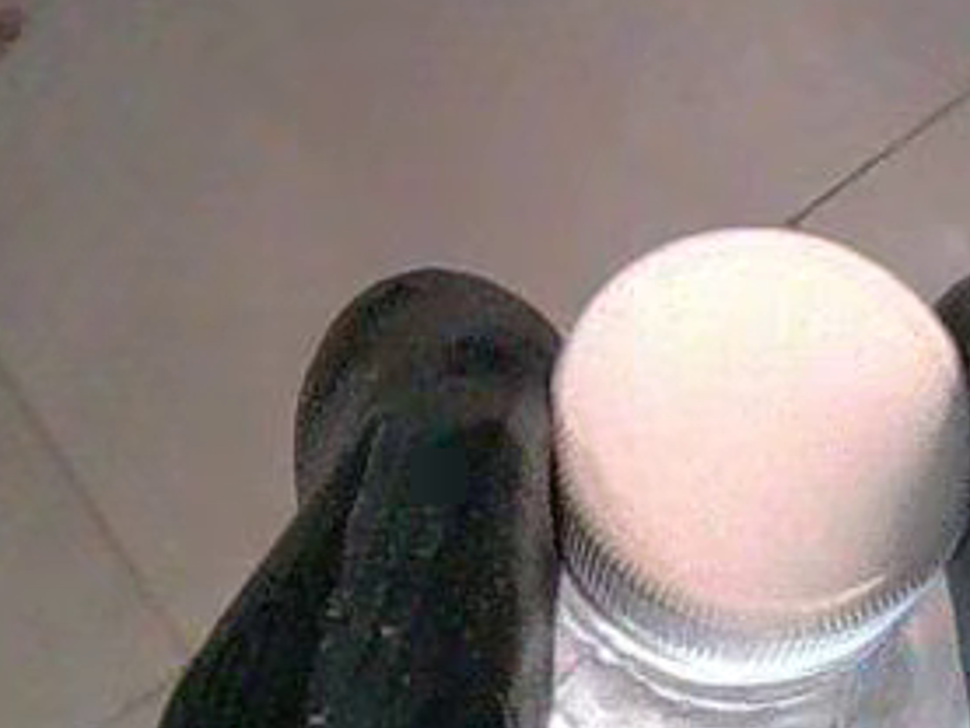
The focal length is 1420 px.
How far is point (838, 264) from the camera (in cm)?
9.2
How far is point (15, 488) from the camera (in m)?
0.782
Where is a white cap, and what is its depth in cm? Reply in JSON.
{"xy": [761, 400], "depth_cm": 8.7}
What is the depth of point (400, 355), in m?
0.083
